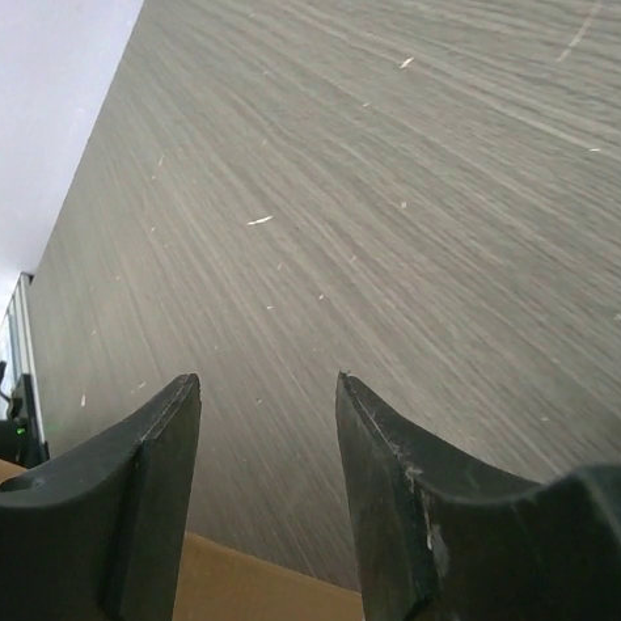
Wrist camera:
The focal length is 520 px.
L/R offset from the jaws to the box near (229, 590): 0.010 m to the left
sensor-to-box near (229, 590) distance: 0.158 m
